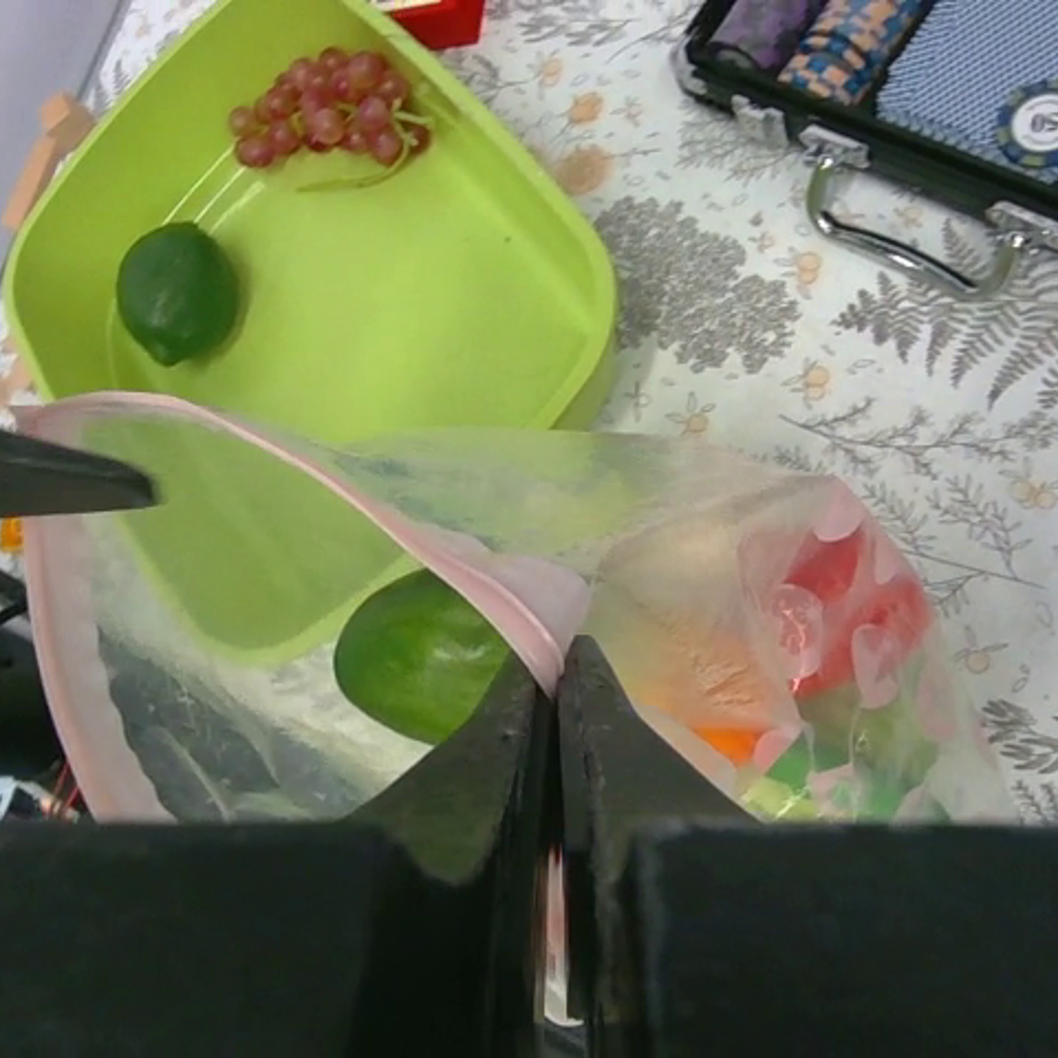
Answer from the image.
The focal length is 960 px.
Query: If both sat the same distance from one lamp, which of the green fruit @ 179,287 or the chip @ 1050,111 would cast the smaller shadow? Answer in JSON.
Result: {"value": "the chip"}
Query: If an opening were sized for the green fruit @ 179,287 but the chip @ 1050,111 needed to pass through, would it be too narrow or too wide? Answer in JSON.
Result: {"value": "too wide"}
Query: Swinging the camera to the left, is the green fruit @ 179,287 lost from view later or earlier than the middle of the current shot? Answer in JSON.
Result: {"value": "later"}
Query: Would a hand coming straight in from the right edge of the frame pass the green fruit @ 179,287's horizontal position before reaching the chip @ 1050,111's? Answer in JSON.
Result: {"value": "no"}
